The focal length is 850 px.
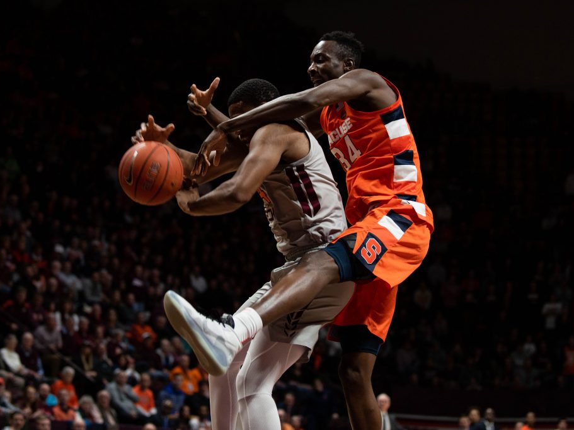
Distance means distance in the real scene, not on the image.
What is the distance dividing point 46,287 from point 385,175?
8.28 m

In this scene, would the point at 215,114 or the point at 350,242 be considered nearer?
the point at 350,242

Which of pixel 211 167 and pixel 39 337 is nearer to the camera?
pixel 211 167

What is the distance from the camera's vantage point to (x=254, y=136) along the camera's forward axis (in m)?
4.15

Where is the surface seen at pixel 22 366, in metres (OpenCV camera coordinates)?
(-3.24, 1.85, 10.38)

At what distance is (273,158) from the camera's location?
159 inches

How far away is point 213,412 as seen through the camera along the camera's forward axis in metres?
4.32

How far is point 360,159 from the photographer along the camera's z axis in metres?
4.46

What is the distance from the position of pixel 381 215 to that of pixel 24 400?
269 inches

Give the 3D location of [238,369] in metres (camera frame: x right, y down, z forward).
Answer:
(-0.25, 0.80, 4.36)

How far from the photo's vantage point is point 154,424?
35.6 ft

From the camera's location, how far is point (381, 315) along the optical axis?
4363 mm

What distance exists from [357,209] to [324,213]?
22cm

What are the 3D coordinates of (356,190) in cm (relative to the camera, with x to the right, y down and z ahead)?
(36, -13, 439)

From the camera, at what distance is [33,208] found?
12728mm

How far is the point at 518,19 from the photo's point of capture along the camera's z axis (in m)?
19.0

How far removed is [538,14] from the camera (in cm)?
1889

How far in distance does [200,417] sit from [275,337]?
7.59 meters

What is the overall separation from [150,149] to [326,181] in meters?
0.91

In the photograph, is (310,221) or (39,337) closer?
(310,221)

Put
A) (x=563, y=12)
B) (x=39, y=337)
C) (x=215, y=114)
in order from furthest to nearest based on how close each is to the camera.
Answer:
(x=563, y=12) > (x=39, y=337) > (x=215, y=114)

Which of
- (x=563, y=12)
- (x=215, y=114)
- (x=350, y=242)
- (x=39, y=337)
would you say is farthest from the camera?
(x=563, y=12)

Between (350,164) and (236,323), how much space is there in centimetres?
127
